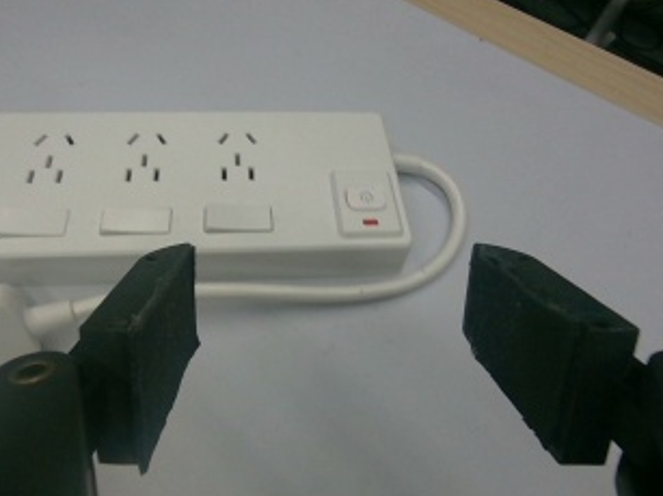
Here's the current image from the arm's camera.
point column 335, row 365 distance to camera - 199 mm
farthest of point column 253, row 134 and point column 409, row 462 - Point column 253, row 134
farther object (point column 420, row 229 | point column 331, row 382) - Point column 420, row 229
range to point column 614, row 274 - 249 mm
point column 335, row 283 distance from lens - 220 mm
